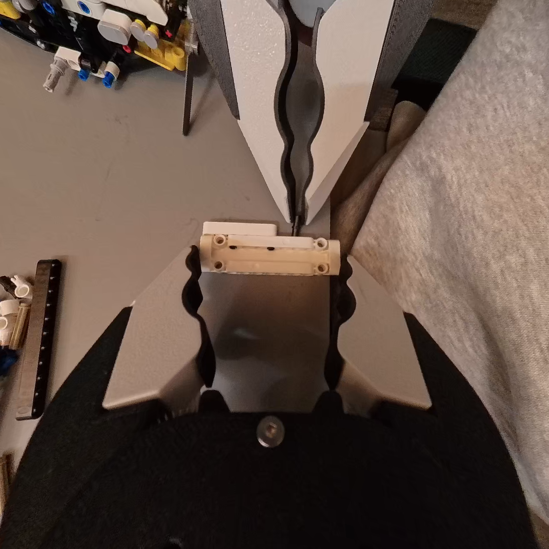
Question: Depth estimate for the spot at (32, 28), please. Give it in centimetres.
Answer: 15

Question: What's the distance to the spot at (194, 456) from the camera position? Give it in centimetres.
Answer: 5

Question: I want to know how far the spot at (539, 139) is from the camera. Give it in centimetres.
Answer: 12

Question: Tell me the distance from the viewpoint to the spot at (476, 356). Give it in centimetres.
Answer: 12

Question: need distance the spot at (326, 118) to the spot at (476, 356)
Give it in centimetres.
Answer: 14

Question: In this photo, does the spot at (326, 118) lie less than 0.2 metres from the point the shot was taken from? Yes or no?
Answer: yes

